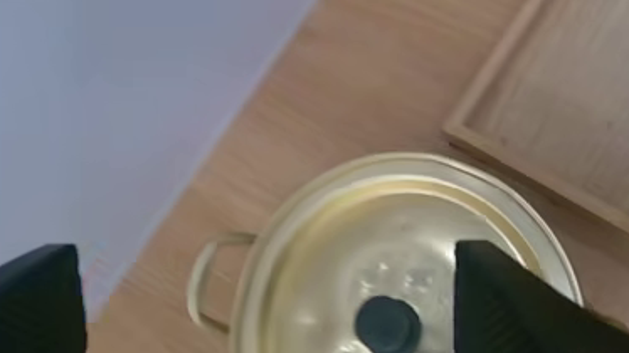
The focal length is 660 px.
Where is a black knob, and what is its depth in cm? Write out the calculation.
Location: (385, 321)
Edges: (364, 302), (413, 351)
Span in the image = √((413 − 364)² + (351 − 302)²) = 69 px
Physical span ≈ 3.2 cm
Depth = focal length × physical span / span in the image = 660 × 3.2 / 69 = 30.6 cm
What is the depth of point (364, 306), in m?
0.29
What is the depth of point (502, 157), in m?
0.37
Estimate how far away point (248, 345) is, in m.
0.33
